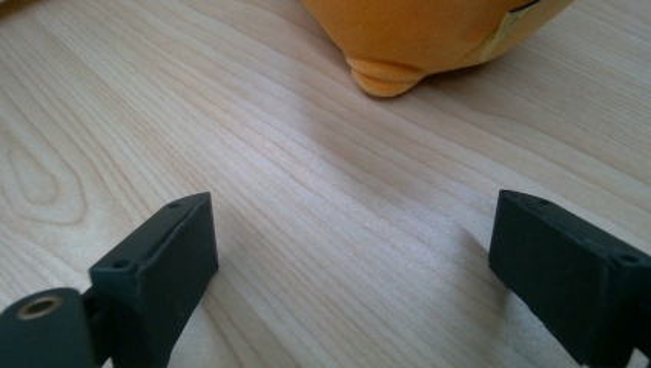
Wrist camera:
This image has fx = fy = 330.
1. Quick one: depth of the spot at pixel x=161, y=236, in centimeters? Answer in JSON.
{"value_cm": 6.3}
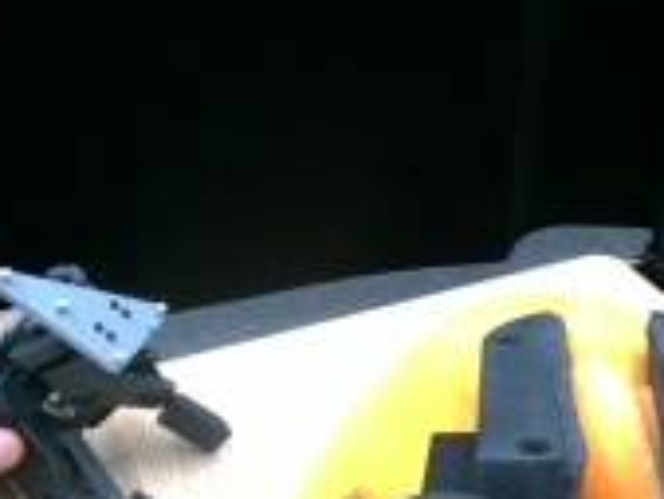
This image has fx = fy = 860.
2. Quick one: depth of the spot at pixel x=33, y=457, in centimeters? Answer in JSON.
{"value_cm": 45.2}
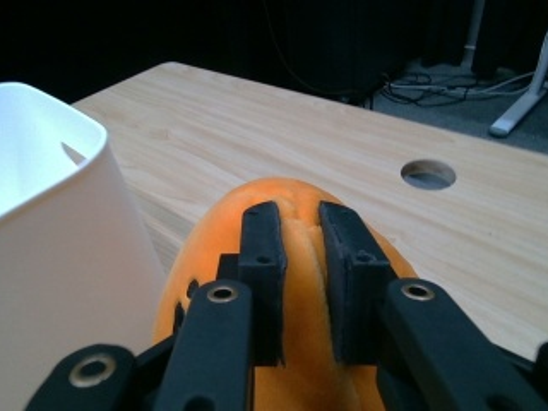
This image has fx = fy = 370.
3. Quick one: depth of the spot at pixel x=65, y=329, in centimeters? Answer in JSON.
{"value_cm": 18.3}
